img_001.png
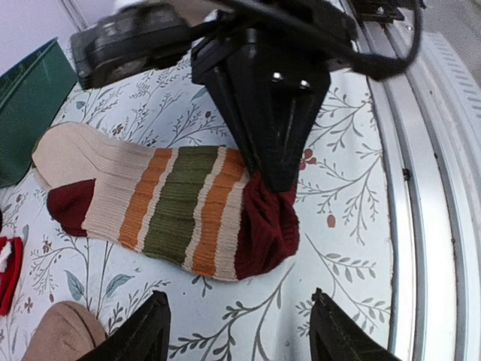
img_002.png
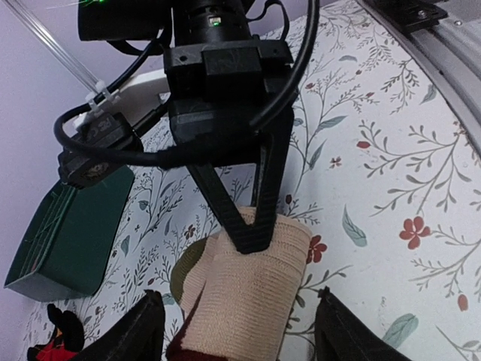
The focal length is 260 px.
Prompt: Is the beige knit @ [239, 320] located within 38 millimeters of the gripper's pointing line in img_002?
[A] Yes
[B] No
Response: A

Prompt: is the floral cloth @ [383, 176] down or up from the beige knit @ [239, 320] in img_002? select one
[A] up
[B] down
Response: A

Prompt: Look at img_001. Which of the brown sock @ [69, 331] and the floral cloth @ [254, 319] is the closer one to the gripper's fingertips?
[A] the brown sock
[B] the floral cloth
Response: B

